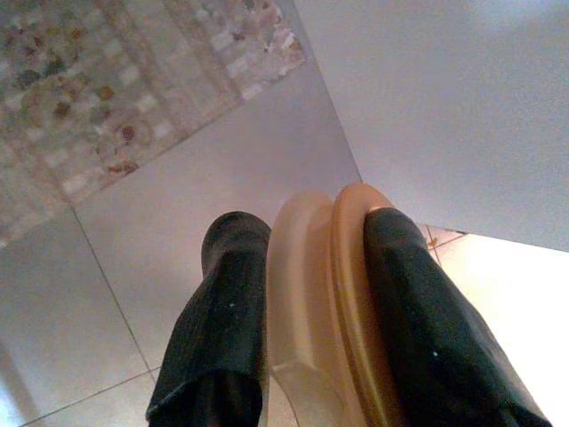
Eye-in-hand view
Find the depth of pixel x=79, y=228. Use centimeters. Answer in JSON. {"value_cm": 64.0}
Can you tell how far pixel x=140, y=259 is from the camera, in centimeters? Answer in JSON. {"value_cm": 65.5}
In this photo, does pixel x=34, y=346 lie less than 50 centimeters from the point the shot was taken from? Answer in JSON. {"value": false}
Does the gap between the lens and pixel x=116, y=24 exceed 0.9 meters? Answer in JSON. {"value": false}
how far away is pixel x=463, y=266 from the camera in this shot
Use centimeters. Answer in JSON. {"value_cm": 71.7}
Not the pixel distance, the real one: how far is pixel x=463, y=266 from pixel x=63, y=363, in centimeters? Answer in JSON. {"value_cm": 78.7}
